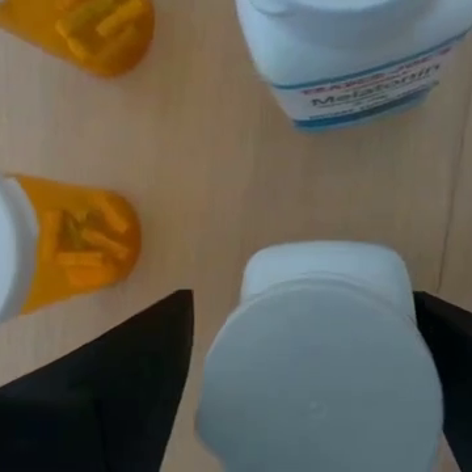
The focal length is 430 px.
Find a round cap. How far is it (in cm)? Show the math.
Pixel: (321, 395)
Endpoints: (205, 376), (437, 376)
Apparent span = 437 − 205 = 232 px
Actual span ≈ 3.8 cm
Depth = focal length × actual span ÷ apparent span = 430 × 3.8 ÷ 232 = 7.0 cm
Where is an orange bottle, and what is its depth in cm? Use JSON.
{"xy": [93, 32], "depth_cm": 13.5}
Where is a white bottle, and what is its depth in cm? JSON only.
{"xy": [350, 54], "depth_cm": 7.8}
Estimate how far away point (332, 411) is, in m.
0.07
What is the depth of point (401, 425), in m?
0.07
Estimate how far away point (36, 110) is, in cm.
16.6
